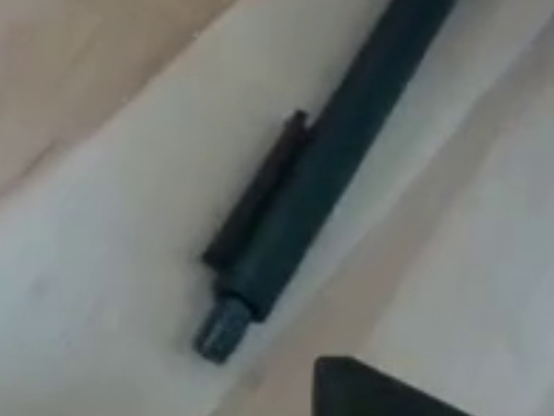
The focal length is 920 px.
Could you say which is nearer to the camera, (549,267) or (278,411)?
(278,411)

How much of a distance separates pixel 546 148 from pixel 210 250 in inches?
2.86

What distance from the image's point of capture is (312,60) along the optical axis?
0.159m

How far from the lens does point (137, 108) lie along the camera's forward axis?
0.141 meters

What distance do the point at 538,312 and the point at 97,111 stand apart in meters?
0.090

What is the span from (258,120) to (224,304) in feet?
0.101

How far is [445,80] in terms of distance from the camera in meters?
0.173

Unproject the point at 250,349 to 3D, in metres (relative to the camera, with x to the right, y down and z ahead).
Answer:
(-0.005, 0.022, 0.147)

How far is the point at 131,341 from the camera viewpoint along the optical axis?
13.6cm

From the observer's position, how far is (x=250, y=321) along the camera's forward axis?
14.5 cm

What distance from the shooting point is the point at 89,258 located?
13.4cm

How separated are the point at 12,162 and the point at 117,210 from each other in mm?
18

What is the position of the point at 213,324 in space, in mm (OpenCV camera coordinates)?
(-10, 18, 142)

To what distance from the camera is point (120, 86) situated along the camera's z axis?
140 millimetres

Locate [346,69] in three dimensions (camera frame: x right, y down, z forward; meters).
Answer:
(0.011, -0.023, 0.162)

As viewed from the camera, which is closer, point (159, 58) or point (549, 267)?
point (159, 58)

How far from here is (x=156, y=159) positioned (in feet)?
0.466

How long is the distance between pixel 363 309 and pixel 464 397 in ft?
0.083

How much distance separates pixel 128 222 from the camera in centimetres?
13.8

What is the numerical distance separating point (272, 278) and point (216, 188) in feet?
0.055
